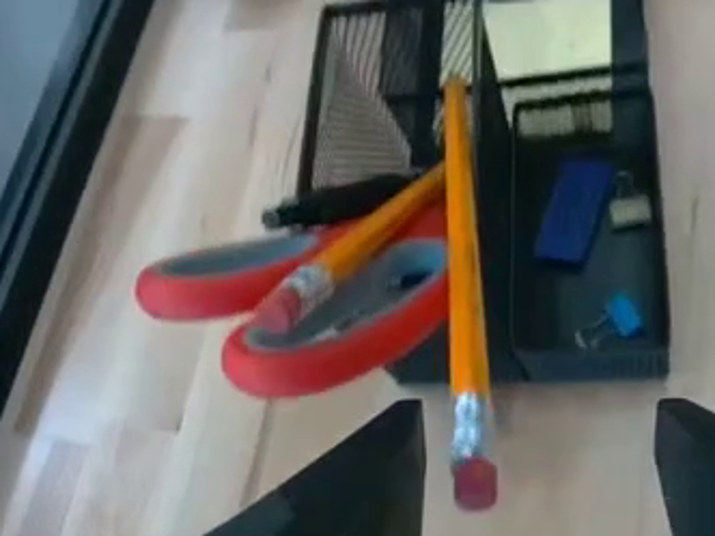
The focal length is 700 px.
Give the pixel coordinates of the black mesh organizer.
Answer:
(483, 194)

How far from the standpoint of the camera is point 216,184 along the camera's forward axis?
36.8cm

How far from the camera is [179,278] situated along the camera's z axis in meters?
0.163

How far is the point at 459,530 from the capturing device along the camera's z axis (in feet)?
0.819

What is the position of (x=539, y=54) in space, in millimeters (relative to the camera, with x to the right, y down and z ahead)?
(85, -99, 319)

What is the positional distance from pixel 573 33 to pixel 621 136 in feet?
0.211

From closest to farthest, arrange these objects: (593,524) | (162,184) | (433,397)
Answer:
1. (593,524)
2. (433,397)
3. (162,184)

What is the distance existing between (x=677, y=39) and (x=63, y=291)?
31.8 centimetres

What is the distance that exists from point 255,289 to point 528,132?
0.606ft

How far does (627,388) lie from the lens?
24.6 cm

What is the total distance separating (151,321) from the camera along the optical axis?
347mm

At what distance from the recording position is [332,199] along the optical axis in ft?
0.675

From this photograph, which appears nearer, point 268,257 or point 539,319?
point 268,257

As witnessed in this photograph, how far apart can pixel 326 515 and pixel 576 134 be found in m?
0.257

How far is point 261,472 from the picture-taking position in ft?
0.957

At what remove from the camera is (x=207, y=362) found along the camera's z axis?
1.066ft

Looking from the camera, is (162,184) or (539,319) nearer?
(539,319)

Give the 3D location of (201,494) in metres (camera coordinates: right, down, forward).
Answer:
(-0.063, 0.094, 0.298)
